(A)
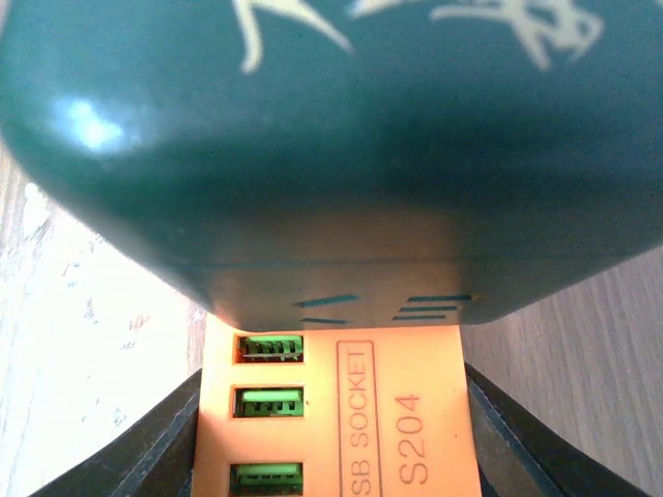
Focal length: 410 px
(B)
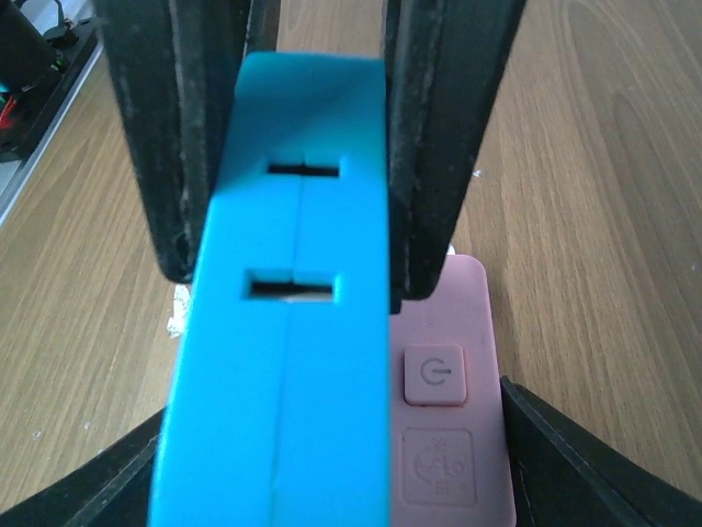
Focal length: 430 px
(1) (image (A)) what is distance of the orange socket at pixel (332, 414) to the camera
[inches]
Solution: 3.1
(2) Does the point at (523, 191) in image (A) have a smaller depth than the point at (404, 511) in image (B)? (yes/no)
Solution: Yes.
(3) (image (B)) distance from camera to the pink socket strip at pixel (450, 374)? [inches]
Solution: 3.3
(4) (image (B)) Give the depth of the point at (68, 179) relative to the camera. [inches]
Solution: 12.4
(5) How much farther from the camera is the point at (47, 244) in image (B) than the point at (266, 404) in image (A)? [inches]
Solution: 8.0
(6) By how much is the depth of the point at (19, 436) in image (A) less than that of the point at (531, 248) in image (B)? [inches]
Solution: 3.5
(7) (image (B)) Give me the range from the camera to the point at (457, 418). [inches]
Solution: 3.1
